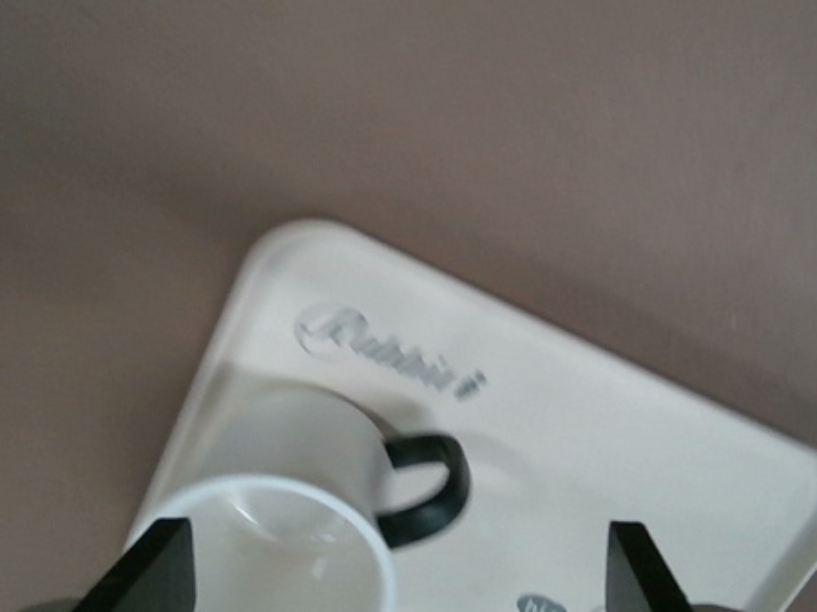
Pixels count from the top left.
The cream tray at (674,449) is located 21 centimetres from the end effector's fingertips.
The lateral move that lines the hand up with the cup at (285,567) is 6 centimetres to the left.
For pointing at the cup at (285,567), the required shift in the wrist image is down.
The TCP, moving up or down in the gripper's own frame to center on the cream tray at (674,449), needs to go 3 centimetres down.
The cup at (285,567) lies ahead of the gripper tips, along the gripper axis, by 15 centimetres.
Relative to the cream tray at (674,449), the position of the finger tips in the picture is lower.
